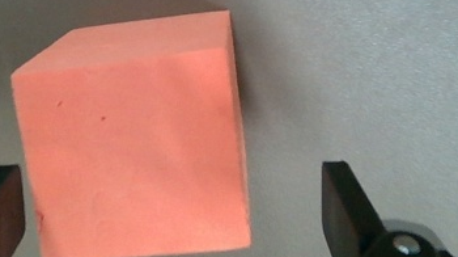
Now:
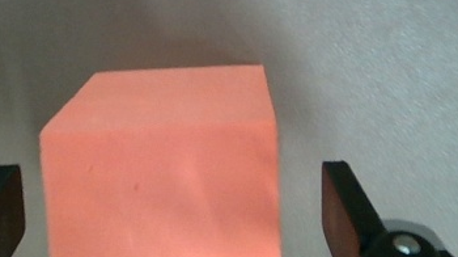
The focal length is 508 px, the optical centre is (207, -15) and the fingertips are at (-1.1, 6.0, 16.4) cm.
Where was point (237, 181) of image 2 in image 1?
[196, 112]
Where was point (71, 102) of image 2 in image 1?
[44, 51]
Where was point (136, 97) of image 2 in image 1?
[106, 44]
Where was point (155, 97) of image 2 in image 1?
[123, 43]
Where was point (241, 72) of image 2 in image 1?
[206, 17]
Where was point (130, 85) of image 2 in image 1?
[103, 36]
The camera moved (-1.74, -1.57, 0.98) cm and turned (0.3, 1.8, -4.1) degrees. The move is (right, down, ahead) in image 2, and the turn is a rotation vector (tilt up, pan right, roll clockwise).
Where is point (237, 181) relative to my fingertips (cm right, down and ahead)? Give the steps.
Same point in image 1: (196, 112)
Lens distortion: small
Without the rotation = (196, 112) rotated by (-0.3, -1.8, 4.1) degrees = (171, 113)
Disparity in y = 113 - 181 = -68 px
Pixels from centre = 113 - (-15) = 128 px
Depth = (focal length × move down - pixels from centre × move ahead) / disparity = (508 × (-1.57) - 128 × 0.98) / (-68) = (-797.56 - 125.44) / (-68) = -923 / (-68) = 13.6 cm
Right of the camera = (x - centre x) × depth / focal length = (237 - 207) × 13.6 / 508 = 0.8 cm
Down from the camera = (y - centre y) × depth / focal length = (181 - (-15)) × 13.6 / 508 = 5.2 cm
Offset = (right, down, depth) - fingertips = (0.8, 5.2, 13.6) - (-1.1, 6.0, 16.4) = (1.9, -0.8, -2.8) cm
Would the fingertips close on that exact spot? maybe
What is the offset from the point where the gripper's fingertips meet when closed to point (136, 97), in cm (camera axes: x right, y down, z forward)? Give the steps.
Same point in image 1: (106, 44)
Lens distortion: small
Without the rotation = (106, 44) rotated by (-0.3, -1.8, 4.1) degrees = (85, 39)
Disparity in y = 39 - 97 = -58 px
Pixels from centre = 39 - (-15) = 54 px
Depth = (focal length × move down - pixels from centre × move ahead) / disparity = (508 × (-1.57) - 54 × 0.98) / (-58) = (-797.56 - 52.92) / (-58) = -850.48 / (-58) = 14.7 cm
Right of the camera = (x - centre x) × depth / focal length = (136 - 207) × 14.7 / 508 = -2.1 cm
Down from the camera = (y - centre y) × depth / focal length = (97 - (-15)) × 14.7 / 508 = 3.2 cm
Offset = (right, down, depth) - fingertips = (-2.1, 3.2, 14.7) - (-1.1, 6.0, 16.4) = (-1.0, -2.8, -1.7) cm
Would the fingertips close on that exact spot? no
